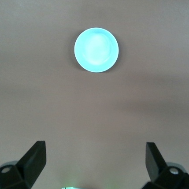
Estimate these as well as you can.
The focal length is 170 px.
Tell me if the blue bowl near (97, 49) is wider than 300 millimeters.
Nope.
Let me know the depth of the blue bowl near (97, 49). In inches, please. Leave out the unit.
19.7
